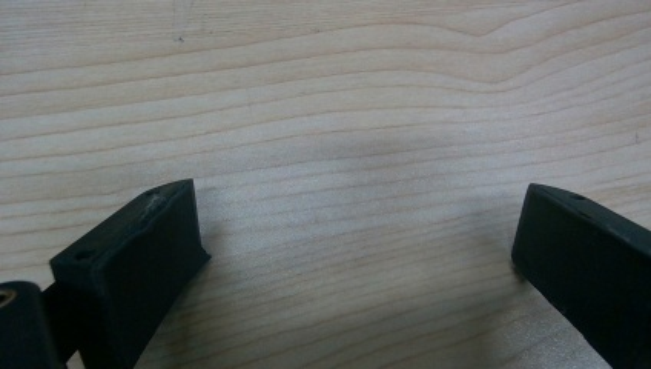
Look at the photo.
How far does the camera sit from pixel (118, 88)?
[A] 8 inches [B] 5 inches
B
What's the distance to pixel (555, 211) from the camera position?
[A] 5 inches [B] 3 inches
B
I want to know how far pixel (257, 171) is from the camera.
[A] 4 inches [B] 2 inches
A
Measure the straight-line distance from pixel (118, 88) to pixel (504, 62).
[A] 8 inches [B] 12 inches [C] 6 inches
C
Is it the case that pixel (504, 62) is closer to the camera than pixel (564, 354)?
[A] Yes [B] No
B
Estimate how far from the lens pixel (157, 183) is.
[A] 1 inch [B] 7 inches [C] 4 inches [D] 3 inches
C
